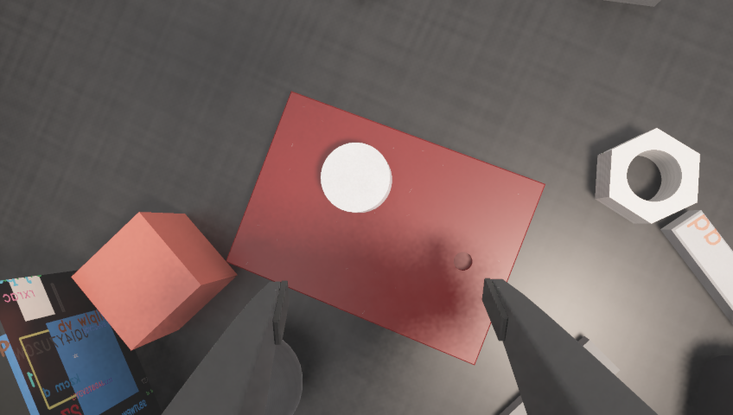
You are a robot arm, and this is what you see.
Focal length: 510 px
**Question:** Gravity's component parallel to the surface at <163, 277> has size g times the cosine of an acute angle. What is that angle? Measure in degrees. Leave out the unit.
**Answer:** 90

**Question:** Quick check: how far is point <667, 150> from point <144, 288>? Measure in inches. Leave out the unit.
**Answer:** 8.2

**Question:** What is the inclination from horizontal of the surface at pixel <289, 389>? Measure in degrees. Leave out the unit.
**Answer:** 64

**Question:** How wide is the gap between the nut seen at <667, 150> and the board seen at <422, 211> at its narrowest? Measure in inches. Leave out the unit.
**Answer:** 0.9

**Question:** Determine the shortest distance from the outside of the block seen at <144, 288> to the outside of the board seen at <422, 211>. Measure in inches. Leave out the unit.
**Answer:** 0.2

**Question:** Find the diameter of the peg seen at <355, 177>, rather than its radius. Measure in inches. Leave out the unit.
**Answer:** 1.1

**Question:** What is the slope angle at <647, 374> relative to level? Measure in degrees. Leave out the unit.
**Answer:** 0

